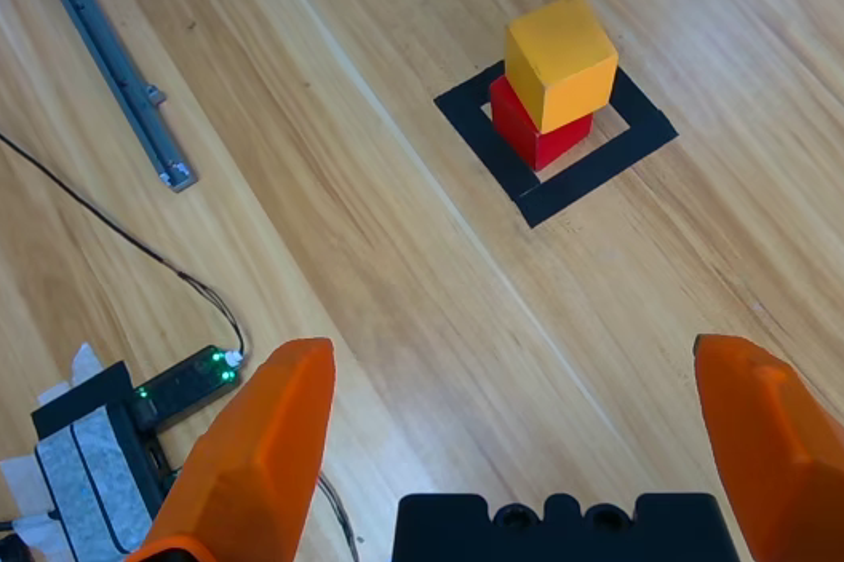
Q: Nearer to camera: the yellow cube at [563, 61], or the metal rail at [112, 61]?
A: the yellow cube
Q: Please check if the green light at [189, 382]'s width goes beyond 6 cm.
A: no
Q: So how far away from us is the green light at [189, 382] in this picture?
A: 32.4 cm
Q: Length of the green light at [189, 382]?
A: 6.1 cm
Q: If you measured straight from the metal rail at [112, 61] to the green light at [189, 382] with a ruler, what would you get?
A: 21.0 cm
